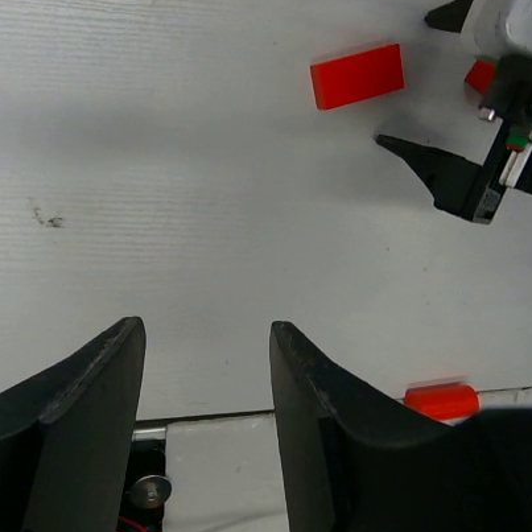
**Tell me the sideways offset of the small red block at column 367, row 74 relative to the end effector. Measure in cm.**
8.6 cm to the right

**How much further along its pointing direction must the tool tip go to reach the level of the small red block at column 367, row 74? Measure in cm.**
around 19.4 cm

